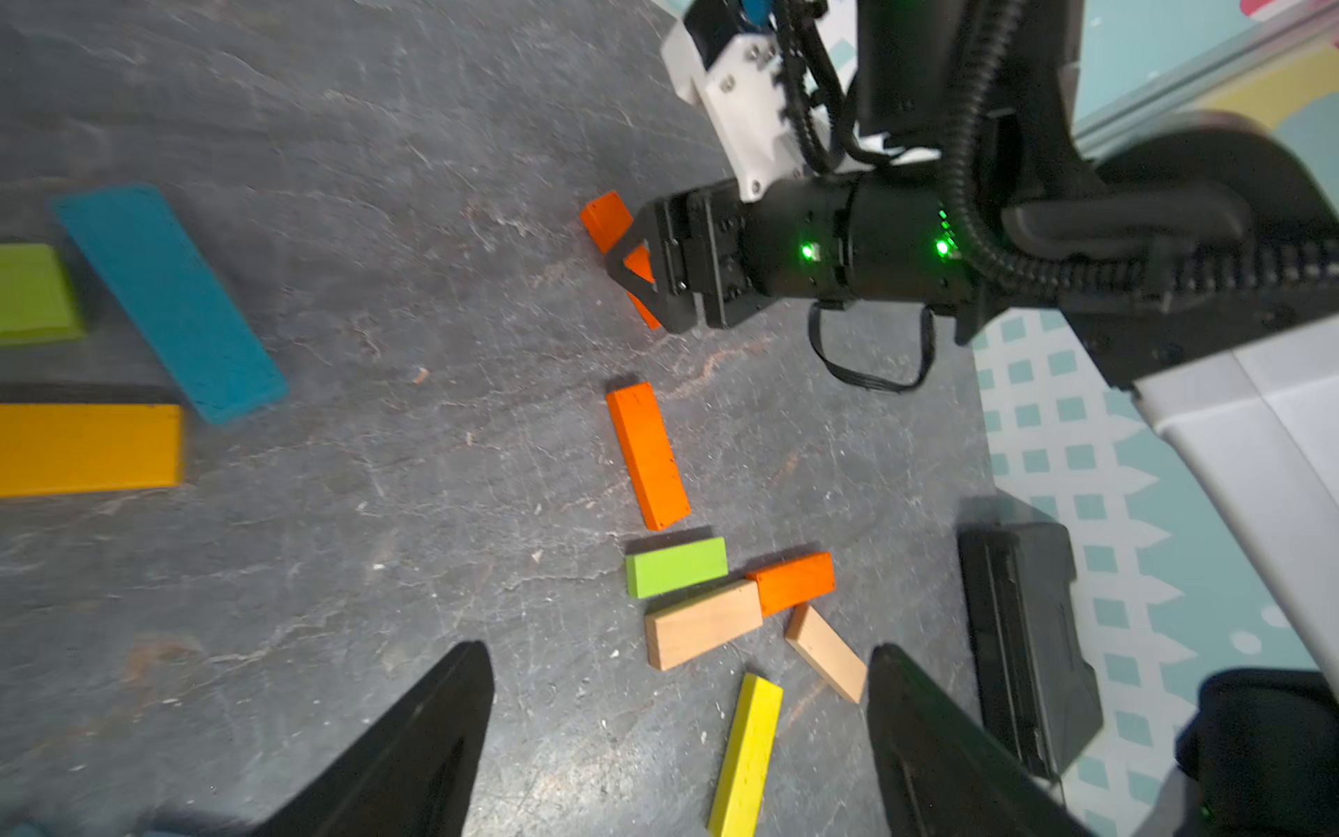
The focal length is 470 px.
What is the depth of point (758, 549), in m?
0.37
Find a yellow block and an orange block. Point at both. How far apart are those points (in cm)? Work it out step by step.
Yellow block: pixel (736, 806), depth ≈ 29.9 cm
Orange block: pixel (634, 408), depth ≈ 30.6 cm
Gap in the image plane ≈ 24.7 cm
Depth gap = 30.6 - 29.9 = 0.7 cm
Total distance = √(gap in the image plane² + depth gap²) = √(24.7² + 0.7²) = 24.7 cm
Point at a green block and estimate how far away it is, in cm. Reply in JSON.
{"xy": [662, 570], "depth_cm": 29.9}
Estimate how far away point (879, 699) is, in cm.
9.0
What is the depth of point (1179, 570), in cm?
53.4
